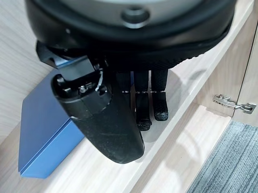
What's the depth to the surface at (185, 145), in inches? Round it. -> 15 in
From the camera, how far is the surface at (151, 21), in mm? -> 43 mm
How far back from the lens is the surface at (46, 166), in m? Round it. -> 0.17 m
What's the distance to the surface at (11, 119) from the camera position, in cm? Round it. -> 32 cm
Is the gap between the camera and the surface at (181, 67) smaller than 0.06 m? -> no
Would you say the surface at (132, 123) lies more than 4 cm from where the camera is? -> yes
